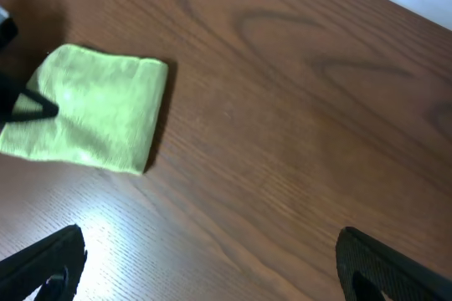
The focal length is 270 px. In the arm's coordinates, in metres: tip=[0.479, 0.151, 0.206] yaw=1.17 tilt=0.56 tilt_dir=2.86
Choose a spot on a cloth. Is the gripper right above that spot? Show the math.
Cloth: pixel (104, 87)
Spot straight below the gripper: (221, 204)
Error right in the image ≈ -0.136 m
Error up in the image ≈ 0.134 m
Image right, in the arm's axes = (cos(yaw), sin(yaw)) = (cos(1.17), sin(1.17)) = (0.390, 0.921)
Image up, in the arm's axes = (-sin(yaw), cos(yaw)) = (-0.921, 0.390)
Move = error right × image right + error up × image up = -0.136 × (0.390, 0.921) + 0.134 × (-0.921, 0.390) = (-0.176, -0.073) m
Goal = tip + move = (0.479, 0.151) + (-0.176, -0.073) = (0.303, 0.078) m
Length of the move = √((-0.176)² + (-0.073)²) = 0.191 m
Lined up (within 0.02 m)? 0.191 ≥ 0.02, so no
